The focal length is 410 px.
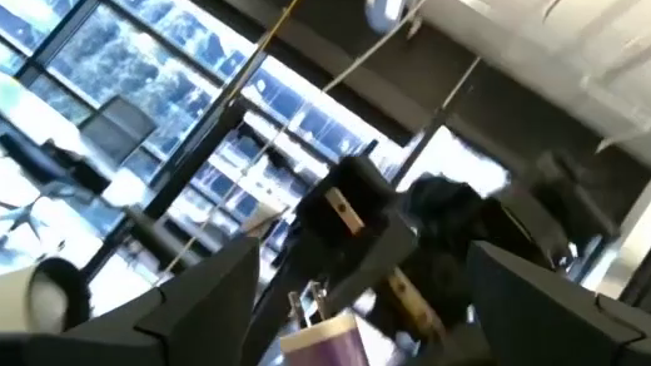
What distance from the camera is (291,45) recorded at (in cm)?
334.6

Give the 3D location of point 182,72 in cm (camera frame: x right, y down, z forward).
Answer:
(-122.4, -94.6, 345.2)

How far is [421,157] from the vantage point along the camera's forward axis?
10.891 ft

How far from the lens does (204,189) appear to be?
336.8 centimetres

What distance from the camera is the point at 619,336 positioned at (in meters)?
0.059

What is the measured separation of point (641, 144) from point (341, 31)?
2.487 meters

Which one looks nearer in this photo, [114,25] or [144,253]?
[144,253]

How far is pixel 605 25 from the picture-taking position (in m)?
2.460

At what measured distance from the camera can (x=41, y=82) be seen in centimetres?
345.8

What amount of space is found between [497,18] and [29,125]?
299.3cm

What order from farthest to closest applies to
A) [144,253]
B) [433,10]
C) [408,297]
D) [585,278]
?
[433,10], [585,278], [144,253], [408,297]

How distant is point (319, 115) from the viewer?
3418mm

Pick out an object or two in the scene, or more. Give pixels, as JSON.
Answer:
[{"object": "held block", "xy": [339, 356]}]

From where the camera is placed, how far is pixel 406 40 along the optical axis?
11.253 feet

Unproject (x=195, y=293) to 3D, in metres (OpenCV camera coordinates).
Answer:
(-0.023, 0.020, 0.072)

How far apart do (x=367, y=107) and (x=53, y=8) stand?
2892 millimetres

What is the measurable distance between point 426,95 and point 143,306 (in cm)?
348.8
